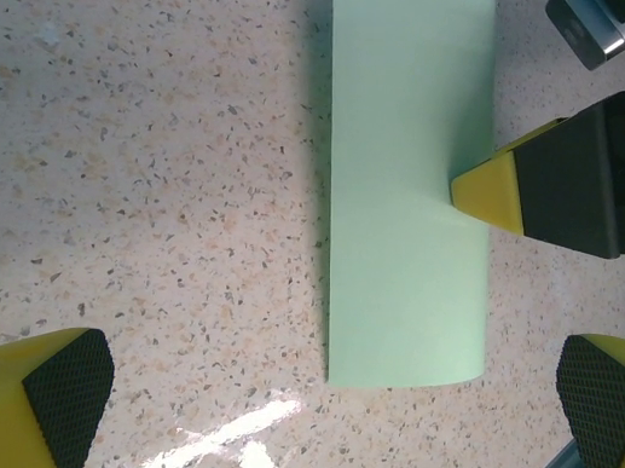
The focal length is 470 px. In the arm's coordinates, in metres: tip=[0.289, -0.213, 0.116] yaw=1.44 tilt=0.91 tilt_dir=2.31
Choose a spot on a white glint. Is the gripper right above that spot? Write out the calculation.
White glint: pixel (213, 442)
Where the gripper would land: (151, 310)
Error right in the picture ≈ 0.028 m
Error up in the picture ≈ -0.051 m
Picture right, in the arm's axes = (cos(yaw), sin(yaw)) = (cos(1.44), sin(1.44)) = (0.130, 0.991)
Picture up, in the arm's axes = (-sin(yaw), cos(yaw)) = (-0.991, 0.130)
Move = error right × picture right + error up × picture up = 0.028 × (0.130, 0.991) + (-0.051) × (-0.991, 0.130) = (0.054, 0.021) m
New position = tip + move = (0.289, -0.213) + (0.054, 0.021) = (0.343, -0.192) m
Distance to move = √(0.054² + 0.021²) = 0.058 m
Lined up (within 0.02 m)? 0.058 ≥ 0.02, so no
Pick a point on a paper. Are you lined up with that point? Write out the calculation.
Paper: pixel (412, 41)
Where the gripper would land: (151, 310)
Error right in the picture ≈ 0.099 m
Error up in the picture ≈ 0.123 m
Picture right, in the arm's axes = (cos(yaw), sin(yaw)) = (cos(1.44), sin(1.44)) = (0.130, 0.991)
Picture up, in the arm's axes = (-sin(yaw), cos(yaw)) = (-0.991, 0.130)
Move = error right × picture right + error up × picture up = 0.099 × (0.130, 0.991) + 0.123 × (-0.991, 0.130) = (-0.109, 0.114) m
New position = tip + move = (0.289, -0.213) + (-0.109, 0.114) = (0.180, -0.099) m
Distance to move = √((-0.109)² + 0.114²) = 0.158 m
Lined up (within 0.02 m)? 0.158 ≥ 0.02, so no
